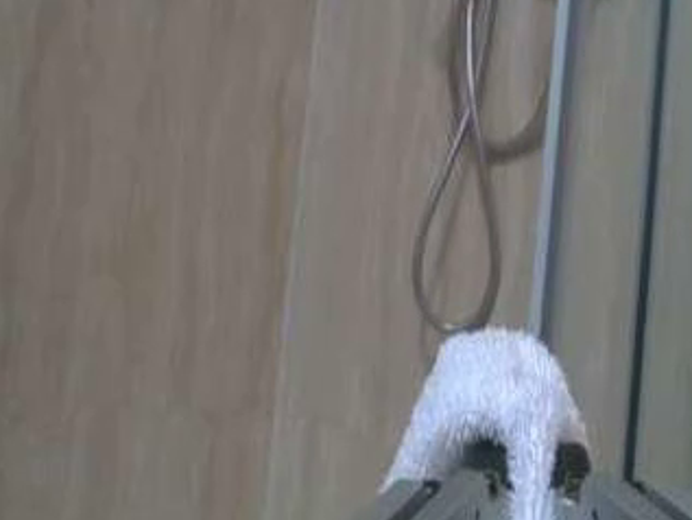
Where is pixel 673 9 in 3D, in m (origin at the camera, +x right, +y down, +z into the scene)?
(0.211, -0.121, 0.424)

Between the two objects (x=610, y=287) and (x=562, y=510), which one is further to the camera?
(x=610, y=287)

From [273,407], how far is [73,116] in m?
0.477

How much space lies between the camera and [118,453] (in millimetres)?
1113

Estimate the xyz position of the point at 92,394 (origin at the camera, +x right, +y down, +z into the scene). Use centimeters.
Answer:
(-34.3, 14.0, 108.4)

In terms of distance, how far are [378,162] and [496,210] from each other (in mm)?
242

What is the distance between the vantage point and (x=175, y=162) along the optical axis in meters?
1.144

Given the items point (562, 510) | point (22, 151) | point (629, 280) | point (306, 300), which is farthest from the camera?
point (306, 300)

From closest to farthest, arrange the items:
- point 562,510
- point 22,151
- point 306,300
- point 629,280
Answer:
point 562,510 < point 629,280 < point 22,151 < point 306,300

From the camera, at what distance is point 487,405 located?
21.9 cm

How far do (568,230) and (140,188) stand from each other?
80.9 centimetres

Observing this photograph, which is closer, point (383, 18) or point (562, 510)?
point (562, 510)

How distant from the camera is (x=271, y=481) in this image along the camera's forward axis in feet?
4.139

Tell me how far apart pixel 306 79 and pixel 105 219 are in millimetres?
395

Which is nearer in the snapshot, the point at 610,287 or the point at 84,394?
the point at 610,287

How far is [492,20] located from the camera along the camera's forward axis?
101.7 cm

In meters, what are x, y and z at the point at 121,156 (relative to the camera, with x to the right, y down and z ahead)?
(-0.310, -0.112, 1.088)

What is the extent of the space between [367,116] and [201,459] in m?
0.491

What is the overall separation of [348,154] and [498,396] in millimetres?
1001

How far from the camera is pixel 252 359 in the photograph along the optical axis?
1.258m

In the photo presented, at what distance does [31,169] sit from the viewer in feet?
3.319

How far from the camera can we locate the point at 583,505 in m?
0.182

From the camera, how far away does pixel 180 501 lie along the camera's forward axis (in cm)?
118.4
